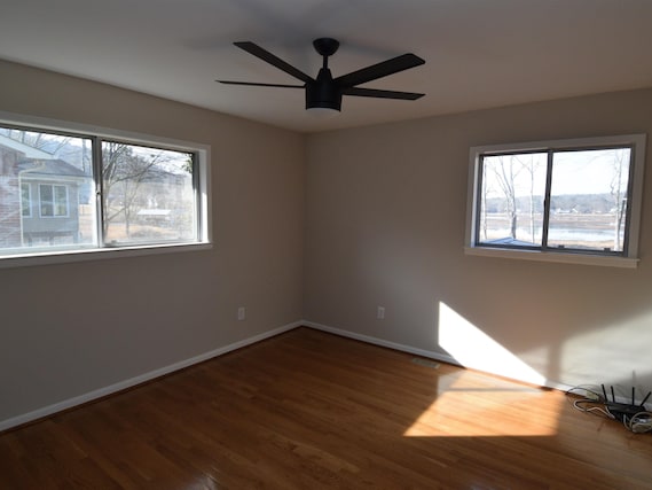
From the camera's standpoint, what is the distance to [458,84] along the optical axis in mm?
2657

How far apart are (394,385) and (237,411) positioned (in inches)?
50.7

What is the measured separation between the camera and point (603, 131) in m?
2.78

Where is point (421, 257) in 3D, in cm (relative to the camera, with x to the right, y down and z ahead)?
(95, 12, 375)

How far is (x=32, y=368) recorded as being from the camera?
2.62 m

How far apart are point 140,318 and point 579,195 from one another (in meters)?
3.68

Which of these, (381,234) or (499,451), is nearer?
(499,451)

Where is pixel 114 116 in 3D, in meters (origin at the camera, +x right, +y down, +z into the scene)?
(-1.58, -0.96, 2.90)

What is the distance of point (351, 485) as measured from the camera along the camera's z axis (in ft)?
6.63

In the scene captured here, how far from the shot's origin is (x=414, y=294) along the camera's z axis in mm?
3832

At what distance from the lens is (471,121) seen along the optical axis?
337 centimetres

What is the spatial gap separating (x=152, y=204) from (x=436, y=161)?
2.58m

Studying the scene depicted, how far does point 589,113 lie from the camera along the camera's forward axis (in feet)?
9.29

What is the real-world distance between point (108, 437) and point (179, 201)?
1.92 m

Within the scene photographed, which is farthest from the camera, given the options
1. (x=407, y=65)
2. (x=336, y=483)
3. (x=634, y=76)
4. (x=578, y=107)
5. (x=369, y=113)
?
(x=369, y=113)

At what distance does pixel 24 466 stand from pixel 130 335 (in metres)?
1.06

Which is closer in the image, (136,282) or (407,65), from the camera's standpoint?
(407,65)

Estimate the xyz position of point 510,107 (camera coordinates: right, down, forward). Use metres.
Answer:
(1.57, -1.17, 3.18)

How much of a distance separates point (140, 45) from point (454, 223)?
9.11ft

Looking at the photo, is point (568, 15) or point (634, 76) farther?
point (634, 76)

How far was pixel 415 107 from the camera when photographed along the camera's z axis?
10.7ft

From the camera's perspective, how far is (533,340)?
317 cm

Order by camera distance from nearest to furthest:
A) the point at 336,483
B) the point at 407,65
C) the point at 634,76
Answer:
the point at 407,65 → the point at 336,483 → the point at 634,76
